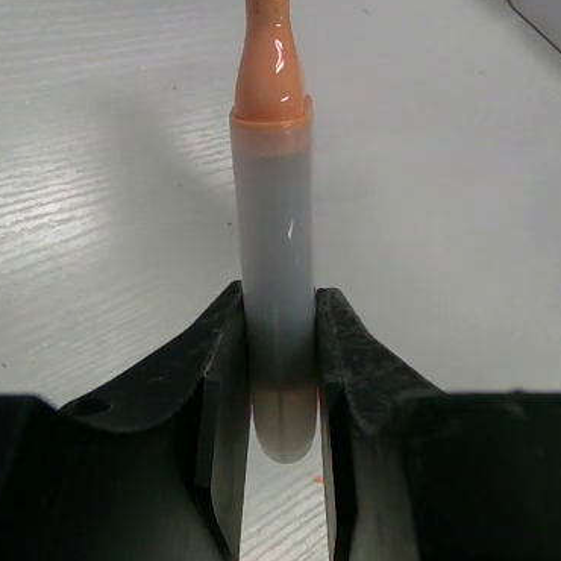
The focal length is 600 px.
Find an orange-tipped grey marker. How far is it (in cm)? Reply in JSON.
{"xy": [272, 105], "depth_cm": 9.8}
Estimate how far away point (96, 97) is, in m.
0.246
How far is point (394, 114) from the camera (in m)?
0.331
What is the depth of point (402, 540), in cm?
3.0
